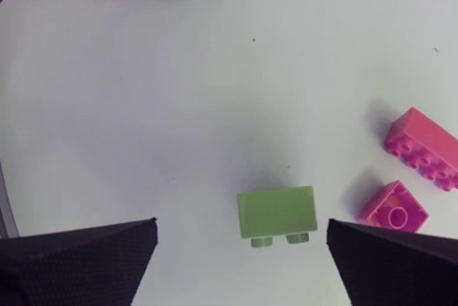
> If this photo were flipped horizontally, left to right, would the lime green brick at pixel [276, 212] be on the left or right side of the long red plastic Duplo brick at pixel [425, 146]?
Right
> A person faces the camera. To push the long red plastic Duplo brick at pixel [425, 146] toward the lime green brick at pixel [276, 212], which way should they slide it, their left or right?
Right
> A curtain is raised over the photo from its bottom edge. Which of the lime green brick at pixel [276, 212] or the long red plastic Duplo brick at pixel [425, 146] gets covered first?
The lime green brick
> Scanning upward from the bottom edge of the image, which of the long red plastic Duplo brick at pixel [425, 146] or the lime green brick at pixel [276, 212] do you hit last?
The long red plastic Duplo brick
